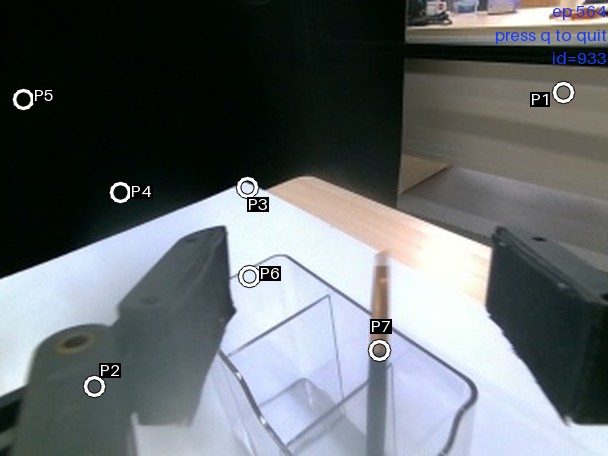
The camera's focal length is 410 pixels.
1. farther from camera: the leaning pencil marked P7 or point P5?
Point P5.
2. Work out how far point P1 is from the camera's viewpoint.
113.4 cm.
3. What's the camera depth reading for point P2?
5.7 cm.
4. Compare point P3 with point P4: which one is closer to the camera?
Point P3.
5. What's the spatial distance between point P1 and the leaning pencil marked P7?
127.9 cm.
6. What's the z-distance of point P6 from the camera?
22.0 cm.
